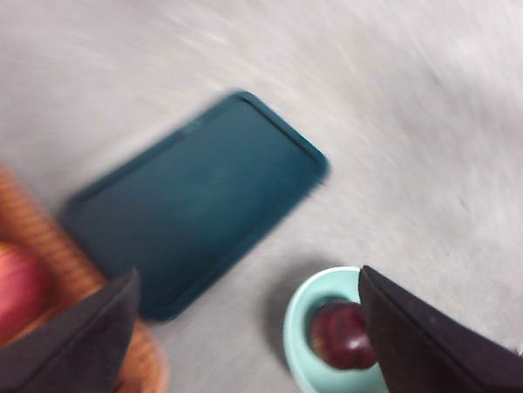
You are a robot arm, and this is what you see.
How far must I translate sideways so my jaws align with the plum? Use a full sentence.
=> The TCP must translate sideways to align with the plum, by 74 millimetres right.
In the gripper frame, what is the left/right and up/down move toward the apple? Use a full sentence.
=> In its own frame, the gripper should go toward the apple by 184 millimetres left and 104 millimetres down.
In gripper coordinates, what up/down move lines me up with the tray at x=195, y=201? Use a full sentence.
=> The up/down move of the end effector in its own frame that lines it up with the tray at x=195, y=201 is 95 millimetres down.
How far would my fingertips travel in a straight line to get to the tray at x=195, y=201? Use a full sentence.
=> The tray lies roughly 308 millimetres from the fingertips.
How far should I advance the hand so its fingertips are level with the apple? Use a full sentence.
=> Along where the gripper points, the separation between its tips and the apple is 141 millimetres.
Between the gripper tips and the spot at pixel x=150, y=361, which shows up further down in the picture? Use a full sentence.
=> In the picture, the spot at pixel x=150, y=361 appears further down.
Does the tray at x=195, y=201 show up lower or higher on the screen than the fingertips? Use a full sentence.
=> In the photo, the tray at x=195, y=201 appears higher than the fingertips.
